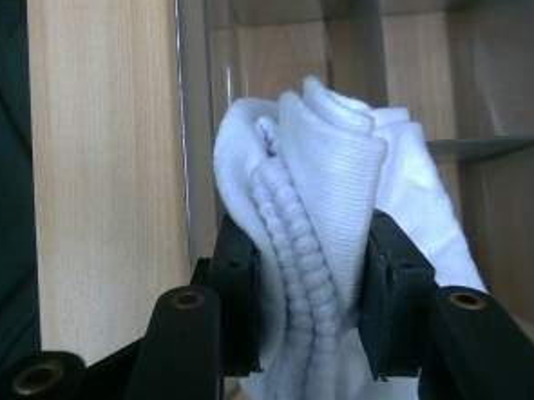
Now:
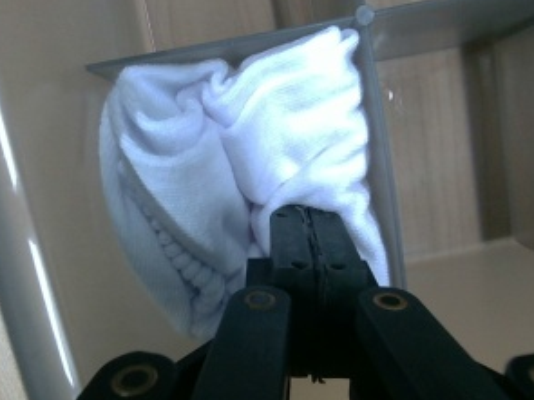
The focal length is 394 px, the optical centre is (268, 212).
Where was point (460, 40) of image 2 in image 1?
[457, 159]
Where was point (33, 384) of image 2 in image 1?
hidden
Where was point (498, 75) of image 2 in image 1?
[484, 183]
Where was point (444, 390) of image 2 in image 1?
on the gripper
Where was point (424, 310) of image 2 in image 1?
on the gripper
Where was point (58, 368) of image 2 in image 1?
hidden
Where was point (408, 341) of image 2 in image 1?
on the gripper
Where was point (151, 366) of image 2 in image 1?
on the gripper
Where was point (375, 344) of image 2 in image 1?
on the gripper
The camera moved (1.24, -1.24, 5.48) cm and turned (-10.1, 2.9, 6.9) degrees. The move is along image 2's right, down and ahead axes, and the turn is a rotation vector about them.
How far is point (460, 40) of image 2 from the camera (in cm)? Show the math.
In image 1: (457, 159)
Lens distortion: small
Without the rotation = (457, 159) rotated by (10.1, -2.9, -6.9) degrees = (429, 66)
Parallax in x = 429 - 460 = -31 px
Pixels from centre = 429 - 268 = 161 px
Depth = (focal length * move right - pixels from centre * move ahead) / parallax = (394 * 1.24 - 161 * 5.48) / (-31) = (488.56 - 882.28) / (-31) = -393.72 / (-31) = 12.7 cm
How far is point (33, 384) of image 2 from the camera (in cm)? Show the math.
In image 1: hidden, so can't triangulate
Estimated depth: about 14.3 cm
